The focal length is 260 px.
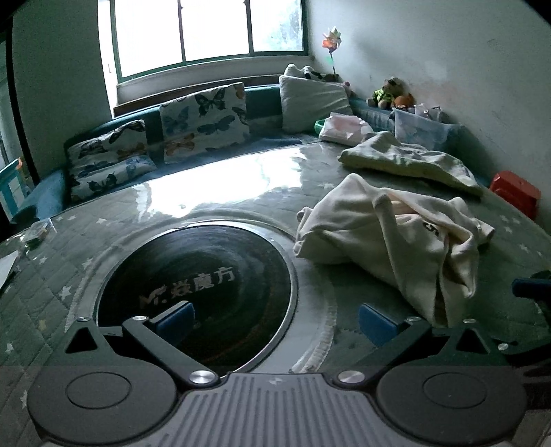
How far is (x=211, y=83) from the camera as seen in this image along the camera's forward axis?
6.212 ft

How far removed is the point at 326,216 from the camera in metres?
0.277

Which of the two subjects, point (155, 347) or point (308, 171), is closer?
point (155, 347)

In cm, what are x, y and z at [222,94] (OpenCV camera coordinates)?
(-37.8, -102.2, 153.6)

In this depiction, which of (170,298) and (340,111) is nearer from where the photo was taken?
(170,298)

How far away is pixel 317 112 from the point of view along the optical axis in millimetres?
1766

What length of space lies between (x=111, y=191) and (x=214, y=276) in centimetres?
141.2

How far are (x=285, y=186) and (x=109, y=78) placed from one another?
2064mm

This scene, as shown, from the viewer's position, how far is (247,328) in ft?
0.744

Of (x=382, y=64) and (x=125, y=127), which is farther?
(x=382, y=64)

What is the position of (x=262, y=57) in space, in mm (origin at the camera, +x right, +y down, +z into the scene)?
(-155, -1904, 2143)

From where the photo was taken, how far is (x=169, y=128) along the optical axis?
1.515 metres

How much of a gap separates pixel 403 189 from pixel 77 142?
197.7 cm

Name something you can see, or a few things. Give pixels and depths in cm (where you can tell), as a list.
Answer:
- crumpled cream garment (393, 237): 22.5 cm
- clear storage box (424, 127)
- black round hotplate (196, 282): 27.4 cm
- white cushion (313, 103): 175.6 cm
- red stool (517, 193)

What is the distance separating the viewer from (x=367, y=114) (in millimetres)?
1760

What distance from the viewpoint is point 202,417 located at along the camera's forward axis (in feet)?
0.144

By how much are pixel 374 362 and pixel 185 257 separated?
0.281m

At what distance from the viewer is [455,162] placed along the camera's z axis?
473 millimetres
